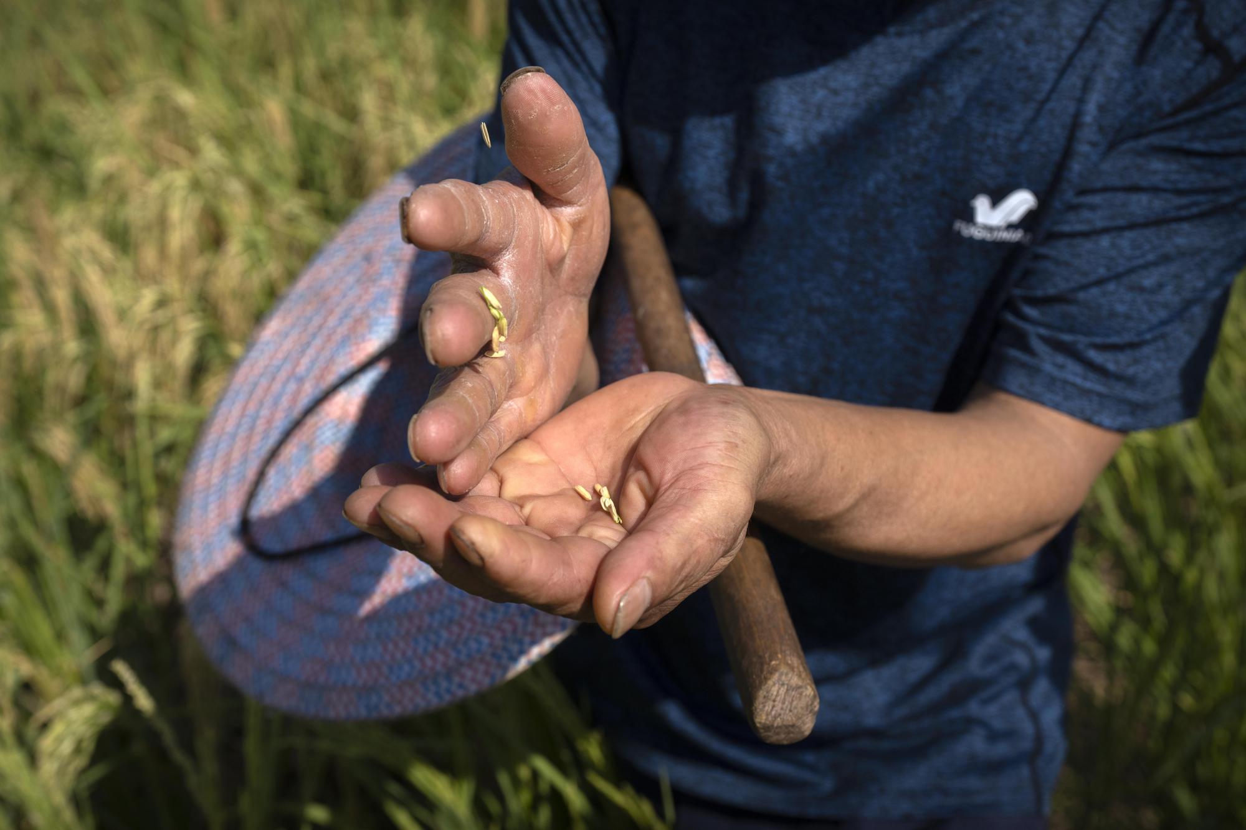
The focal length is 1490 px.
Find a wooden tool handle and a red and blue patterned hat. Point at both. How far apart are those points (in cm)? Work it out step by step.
Wooden tool handle: pixel (749, 570), depth ≈ 70.5 cm
Red and blue patterned hat: pixel (304, 470), depth ≈ 95.8 cm
Offset in the image plane ≈ 26.7 cm
Depth offset = 95.8 − 70.5 = 25.3 cm
Total distance = √(offset in the image plane² + depth offset²) = √(26.7² + 25.3²) = 36.8 cm
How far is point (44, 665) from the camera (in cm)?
116.6
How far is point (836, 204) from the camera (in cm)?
85.5
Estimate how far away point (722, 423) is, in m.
0.643
